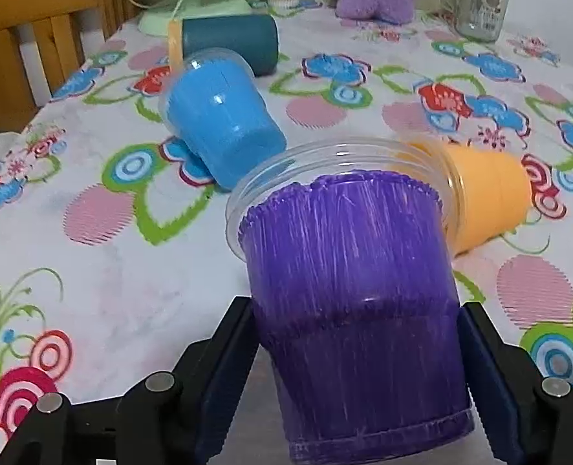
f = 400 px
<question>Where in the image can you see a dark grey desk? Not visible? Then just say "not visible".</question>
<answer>not visible</answer>
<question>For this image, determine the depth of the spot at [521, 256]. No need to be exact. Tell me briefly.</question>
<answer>I'd estimate 23 centimeters.</answer>
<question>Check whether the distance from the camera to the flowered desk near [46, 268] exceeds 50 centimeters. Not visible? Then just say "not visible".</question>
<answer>no</answer>
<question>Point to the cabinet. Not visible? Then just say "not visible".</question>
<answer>not visible</answer>
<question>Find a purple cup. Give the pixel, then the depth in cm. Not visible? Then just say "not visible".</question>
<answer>[350, 320], 9 centimeters</answer>
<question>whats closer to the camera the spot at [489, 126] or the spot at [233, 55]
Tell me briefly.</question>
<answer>Closer: the spot at [233, 55]</answer>
